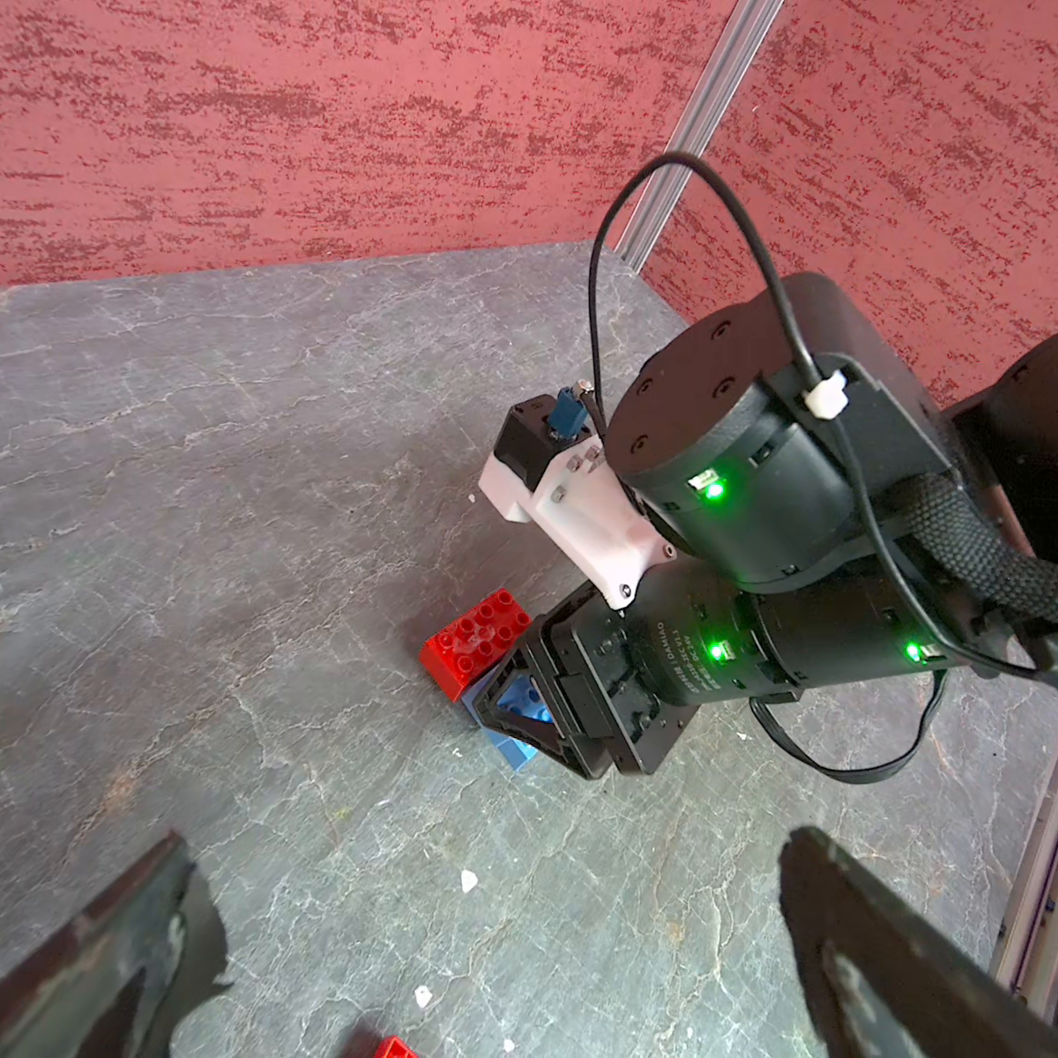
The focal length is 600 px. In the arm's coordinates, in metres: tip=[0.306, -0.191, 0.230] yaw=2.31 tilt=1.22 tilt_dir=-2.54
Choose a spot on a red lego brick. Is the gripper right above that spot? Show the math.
Red lego brick: pixel (458, 655)
Spot straight below the gripper: (319, 1001)
Error right in the picture ≈ 0.044 m
Error up in the picture ≈ 0.141 m
Picture right, in the arm's axes = (cos(yaw), sin(yaw)) = (cos(2.31), sin(2.31)) = (-0.674, 0.739)
Picture up, in the arm's axes = (-sin(yaw), cos(yaw)) = (-0.739, -0.674)
Move = error right × picture right + error up × picture up = 0.044 × (-0.674, 0.739) + 0.141 × (-0.739, -0.674) = (-0.134, -0.063) m
Target = tip + move = (0.306, -0.191) + (-0.134, -0.063) = (0.172, -0.254) m
Distance to move = √((-0.134)² + (-0.063)²) = 0.148 m
Lined up (within 0.02 m)? 0.148 ≥ 0.02, so no
